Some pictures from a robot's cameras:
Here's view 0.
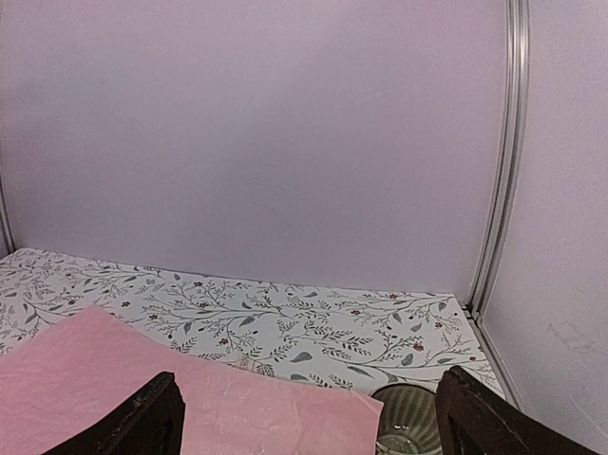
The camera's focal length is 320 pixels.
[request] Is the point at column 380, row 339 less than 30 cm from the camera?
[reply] nope
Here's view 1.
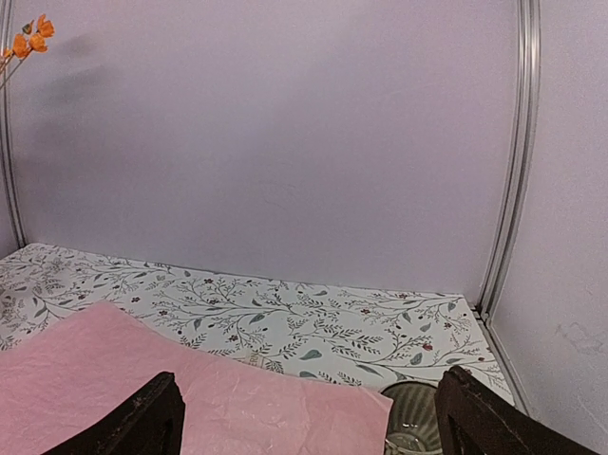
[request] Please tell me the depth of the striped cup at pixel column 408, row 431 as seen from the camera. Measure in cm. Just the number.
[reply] 28.0
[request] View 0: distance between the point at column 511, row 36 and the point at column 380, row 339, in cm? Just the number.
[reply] 54.7
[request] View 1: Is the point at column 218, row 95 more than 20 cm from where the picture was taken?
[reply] yep
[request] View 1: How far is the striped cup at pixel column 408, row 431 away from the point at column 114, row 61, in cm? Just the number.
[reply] 77.1
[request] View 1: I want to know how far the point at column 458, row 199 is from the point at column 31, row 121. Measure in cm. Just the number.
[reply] 98.3
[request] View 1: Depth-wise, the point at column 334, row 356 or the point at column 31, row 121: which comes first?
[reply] point at column 334, row 356
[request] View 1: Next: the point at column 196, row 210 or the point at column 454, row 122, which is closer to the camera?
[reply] point at column 454, row 122
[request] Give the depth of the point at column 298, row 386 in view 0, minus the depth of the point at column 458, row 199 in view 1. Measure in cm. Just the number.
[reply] -21.6
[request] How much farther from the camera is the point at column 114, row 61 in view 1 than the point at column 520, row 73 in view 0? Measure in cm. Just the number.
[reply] 10.0
